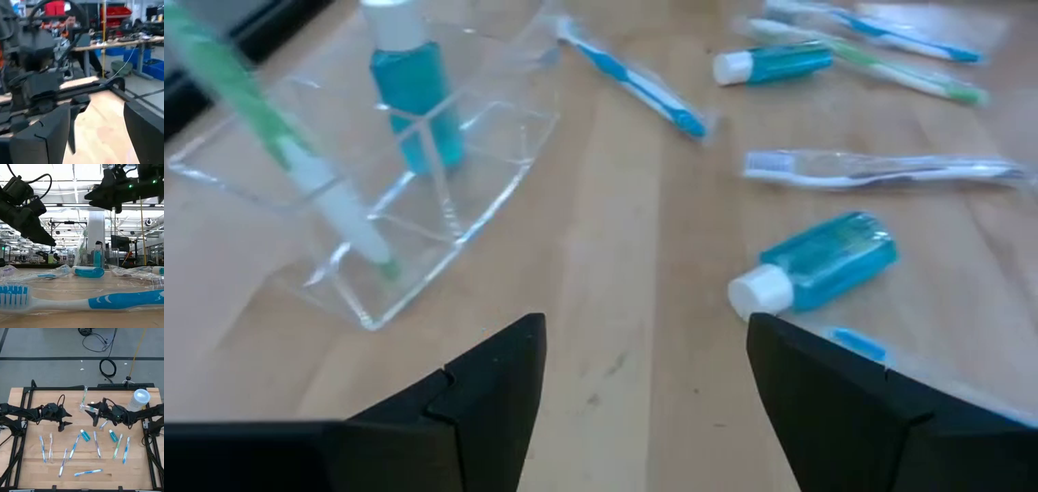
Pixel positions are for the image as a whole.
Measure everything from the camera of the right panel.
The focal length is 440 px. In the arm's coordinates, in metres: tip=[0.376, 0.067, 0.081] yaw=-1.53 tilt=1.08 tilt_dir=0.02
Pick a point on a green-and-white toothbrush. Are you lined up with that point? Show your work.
Green-and-white toothbrush: pixel (288, 153)
Where the gripper would land if it went straight down: (621, 444)
Offset right in the picture ≈ -0.134 m
Offset up in the picture ≈ 0.082 m
Picture right, in the arm's axes = (cos(yaw), sin(yaw)) = (cos(-1.53), sin(-1.53)) = (0.041, -0.999)
Picture up, in the arm's axes = (-sin(yaw), cos(yaw)) = (0.999, 0.041)
Move = offset right · picture right + offset up · picture up = -0.134 · (0.041, -0.999) + 0.082 · (0.999, 0.041) = (0.076, 0.137) m
Target = tip + move = (0.376, 0.067) + (0.076, 0.137) = (0.452, 0.204) m
Distance to move = √(0.076² + 0.137²) = 0.157 m
Lined up (within 0.02 m)? 0.157 ≥ 0.02, so no
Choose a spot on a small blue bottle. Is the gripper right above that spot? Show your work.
Small blue bottle: pixel (417, 102)
Where the gripper would land if it went straight down: (621, 444)
Offset right in the picture ≈ -0.103 m
Offset up in the picture ≈ 0.140 m
Picture right, in the arm's axes = (cos(yaw), sin(yaw)) = (cos(-1.53), sin(-1.53)) = (0.041, -0.999)
Picture up, in the arm's axes = (-sin(yaw), cos(yaw)) = (0.999, 0.041)
Move = offset right · picture right + offset up · picture up = -0.103 · (0.041, -0.999) + 0.140 · (0.999, 0.041) = (0.136, 0.109) m
Target = tip + move = (0.376, 0.067) + (0.136, 0.109) = (0.512, 0.176) m
Distance to move = √(0.136² + 0.109²) = 0.174 m
Lined up (within 0.02 m)? 0.174 ≥ 0.02, so no
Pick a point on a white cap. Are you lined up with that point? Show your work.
White cap: pixel (761, 291)
Where the gripper would land if it went straight down: (621, 444)
Offset right in the picture ≈ 0.061 m
Offset up in the picture ≈ 0.059 m
Picture right, in the arm's axes = (cos(yaw), sin(yaw)) = (cos(-1.53), sin(-1.53)) = (0.041, -0.999)
Picture up, in the arm's axes = (-sin(yaw), cos(yaw)) = (0.999, 0.041)
Move = offset right · picture right + offset up · picture up = 0.061 · (0.041, -0.999) + 0.059 · (0.999, 0.041) = (0.061, -0.059) m
Target = tip + move = (0.376, 0.067) + (0.061, -0.059) = (0.437, 0.008) m
Distance to move = √(0.061² + (-0.059)²) = 0.085 m
Lined up (within 0.02 m)? 0.085 ≥ 0.02, so no
